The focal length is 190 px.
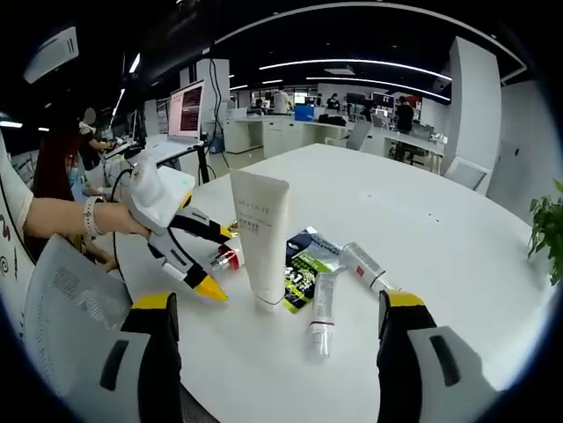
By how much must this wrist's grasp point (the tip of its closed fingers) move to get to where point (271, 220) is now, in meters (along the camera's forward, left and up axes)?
(0.019, 0.017, 0.048)

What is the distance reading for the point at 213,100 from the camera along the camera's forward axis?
3.549 metres

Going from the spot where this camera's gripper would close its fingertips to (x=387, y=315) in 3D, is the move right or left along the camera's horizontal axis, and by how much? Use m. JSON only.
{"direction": "right", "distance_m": 0.044}

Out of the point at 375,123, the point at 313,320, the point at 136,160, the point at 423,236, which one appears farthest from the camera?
the point at 375,123

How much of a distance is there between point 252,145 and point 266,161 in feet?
10.700

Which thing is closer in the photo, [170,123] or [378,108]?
[170,123]

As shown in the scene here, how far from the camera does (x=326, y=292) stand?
0.722 ft

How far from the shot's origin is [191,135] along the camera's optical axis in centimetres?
60.2

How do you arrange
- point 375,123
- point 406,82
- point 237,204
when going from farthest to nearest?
point 406,82 > point 375,123 > point 237,204

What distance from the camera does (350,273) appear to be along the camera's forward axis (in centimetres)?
27.9

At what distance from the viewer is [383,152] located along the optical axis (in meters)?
2.080

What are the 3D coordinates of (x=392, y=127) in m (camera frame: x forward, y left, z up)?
(2.992, -2.338, 1.724)

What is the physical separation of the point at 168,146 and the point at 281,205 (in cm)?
70.2

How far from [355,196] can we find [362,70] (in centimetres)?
608.1

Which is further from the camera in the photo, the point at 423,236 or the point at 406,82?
the point at 406,82

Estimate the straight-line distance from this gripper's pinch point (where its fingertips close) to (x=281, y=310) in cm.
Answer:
13.2

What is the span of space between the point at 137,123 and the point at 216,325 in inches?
57.05

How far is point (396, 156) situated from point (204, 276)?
145.94 inches

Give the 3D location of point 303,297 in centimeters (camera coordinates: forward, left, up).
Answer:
(24.6, -3.7, -12.3)

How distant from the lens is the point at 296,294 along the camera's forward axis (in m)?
0.251

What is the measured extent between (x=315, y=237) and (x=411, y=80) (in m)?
6.487

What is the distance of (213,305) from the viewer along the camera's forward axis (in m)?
0.235

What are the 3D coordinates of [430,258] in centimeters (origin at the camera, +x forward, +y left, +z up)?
(28.0, -31.5, -9.7)

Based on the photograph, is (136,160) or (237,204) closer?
(237,204)

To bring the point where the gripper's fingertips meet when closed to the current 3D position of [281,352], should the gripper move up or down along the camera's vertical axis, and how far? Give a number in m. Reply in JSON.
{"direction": "down", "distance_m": 0.115}

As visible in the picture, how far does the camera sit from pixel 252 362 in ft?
0.543

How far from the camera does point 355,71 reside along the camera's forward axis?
4254 millimetres
